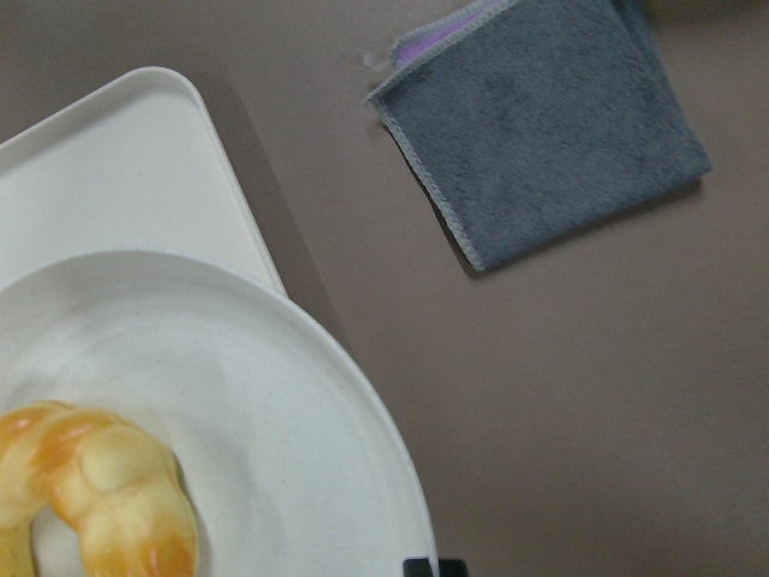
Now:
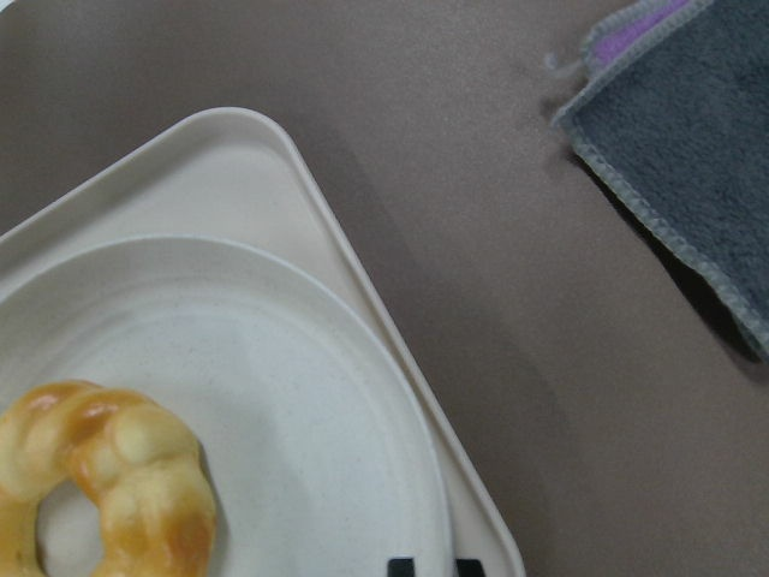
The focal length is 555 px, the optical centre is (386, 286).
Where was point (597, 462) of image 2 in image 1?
[374, 320]
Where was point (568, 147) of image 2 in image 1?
[379, 118]
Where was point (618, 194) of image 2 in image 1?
[405, 153]
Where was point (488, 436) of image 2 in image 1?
[312, 302]
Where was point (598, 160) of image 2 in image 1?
[397, 129]
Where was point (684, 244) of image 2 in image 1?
[436, 189]
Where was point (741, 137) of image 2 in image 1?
[481, 123]
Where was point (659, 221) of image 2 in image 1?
[425, 173]
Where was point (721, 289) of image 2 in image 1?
[449, 218]
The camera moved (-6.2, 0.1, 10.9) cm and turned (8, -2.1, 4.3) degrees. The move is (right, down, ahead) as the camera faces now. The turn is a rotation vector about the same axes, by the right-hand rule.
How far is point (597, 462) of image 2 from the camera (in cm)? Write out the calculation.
In image 1: (374, 320)
Lens distortion: small
Corrected for the turn = (374, 320) rotated by (-8, 2.1, -4.3) degrees = (400, 399)
Parallax in x = 400 - 597 = -197 px
Pixels from centre = 400 - 386 = 14 px
Depth = (focal length * move right - pixels from centre * move ahead) / parallax = (555 * (-6.2) - 14 * 10.9) / (-197) = (-3441 - 152.6) / (-197) = -3593.6 / (-197) = 18.2 cm
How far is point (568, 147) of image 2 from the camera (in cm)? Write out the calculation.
In image 1: (379, 118)
Lens distortion: small
Corrected for the turn = (379, 118) rotated by (-8, 2.1, -4.3) degrees = (390, 200)
Parallax in x = 390 - 568 = -178 px
Pixels from centre = 390 - 386 = 4 px
Depth = (focal length * move right - pixels from centre * move ahead) / parallax = (555 * (-6.2) - 4 * 10.9) / (-178) = (-3441 - 43.6) / (-178) = -3484.6 / (-178) = 19.6 cm
